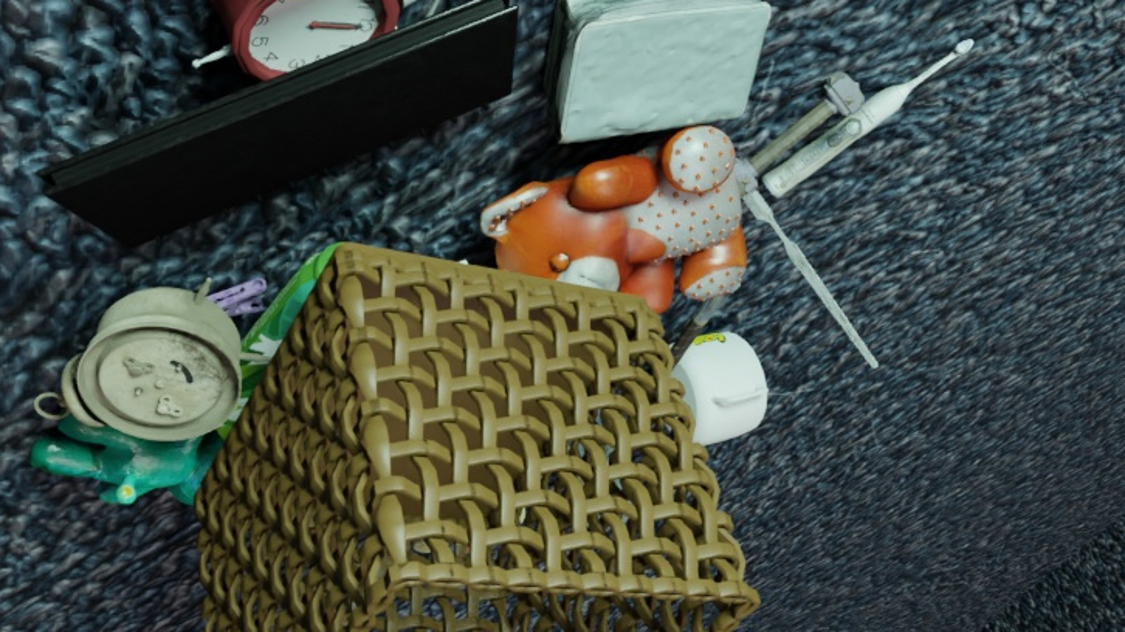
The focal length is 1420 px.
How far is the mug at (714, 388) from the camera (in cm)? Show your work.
Endpoints: (705, 334), (739, 435)
Real span ≈ 9.4 cm
Apparent span = √((739 − 705)² + (435 − 334)²) = 107 px
Depth = focal length × real span ÷ apparent span = 1420 × 9.4 ÷ 107 = 124.7 cm
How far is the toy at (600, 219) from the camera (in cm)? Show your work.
Endpoints: (496, 266), (753, 174)
Real span ≈ 18.2 cm
Apparent span = √((753 − 496)² + (266 − 174)²) = 273 px
Depth = focal length × real span ÷ apparent span = 1420 × 18.2 ÷ 273 = 94.7 cm
